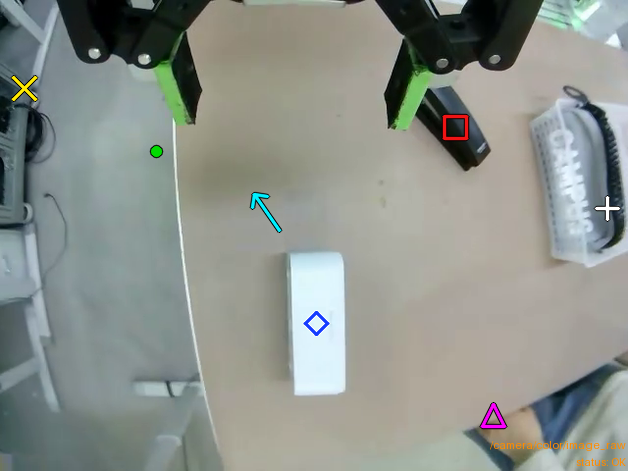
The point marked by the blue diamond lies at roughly 11.9 inches from the camera.
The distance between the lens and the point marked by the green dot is 47.2 inches.
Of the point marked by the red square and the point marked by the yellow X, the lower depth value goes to the point marked by the red square.
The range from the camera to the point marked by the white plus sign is 13.4 inches.
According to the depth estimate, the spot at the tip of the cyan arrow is 14.6 inches from the camera.
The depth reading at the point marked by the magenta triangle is 15.8 inches.
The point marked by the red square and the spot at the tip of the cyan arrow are 9.2 inches apart.
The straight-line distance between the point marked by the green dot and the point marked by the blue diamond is 44.4 inches.
